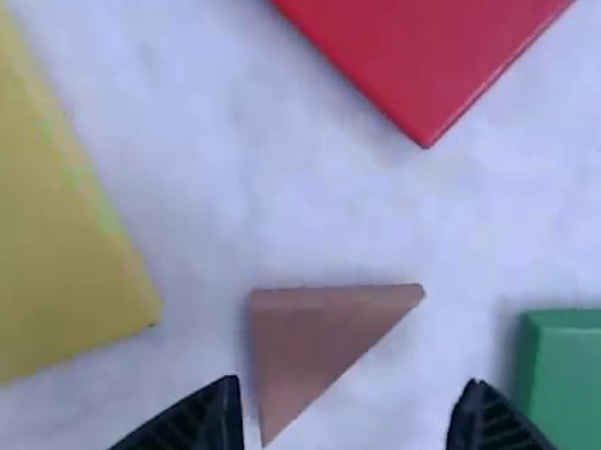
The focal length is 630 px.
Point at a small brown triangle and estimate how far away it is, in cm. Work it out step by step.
Position in the image: (309, 339)
Endpoints: (269, 287), (346, 370)
Size in the image = √((346 - 269)² + (370 - 287)²) = 113 px
Real size ≈ 2.3 cm
Distance from the camera = focal length × real size / size in the image = 630 × 2.3 / 113 = 12.8 cm
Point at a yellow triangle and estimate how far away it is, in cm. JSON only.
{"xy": [9, 236], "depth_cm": 12.7}
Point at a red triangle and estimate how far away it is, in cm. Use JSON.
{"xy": [428, 24], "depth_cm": 10.3}
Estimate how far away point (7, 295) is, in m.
0.132
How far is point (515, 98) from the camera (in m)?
0.112
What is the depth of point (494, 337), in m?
0.131
